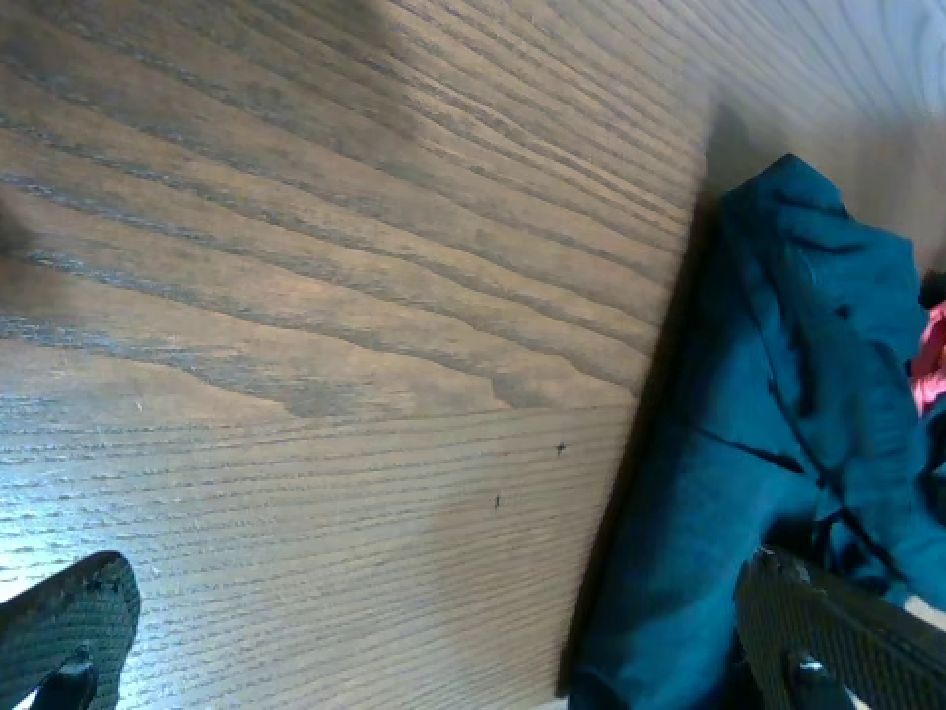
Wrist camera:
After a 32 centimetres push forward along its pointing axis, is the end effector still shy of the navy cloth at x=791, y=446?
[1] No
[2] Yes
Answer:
[1]
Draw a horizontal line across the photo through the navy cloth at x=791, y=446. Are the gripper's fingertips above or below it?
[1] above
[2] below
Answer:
[2]
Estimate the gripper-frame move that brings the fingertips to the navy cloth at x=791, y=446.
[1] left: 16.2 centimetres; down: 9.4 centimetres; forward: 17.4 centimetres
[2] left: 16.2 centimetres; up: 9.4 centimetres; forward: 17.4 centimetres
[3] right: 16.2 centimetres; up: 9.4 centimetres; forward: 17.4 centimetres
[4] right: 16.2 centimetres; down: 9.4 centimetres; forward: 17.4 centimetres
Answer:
[4]
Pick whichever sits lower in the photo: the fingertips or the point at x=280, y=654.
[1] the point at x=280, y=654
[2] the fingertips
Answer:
[1]
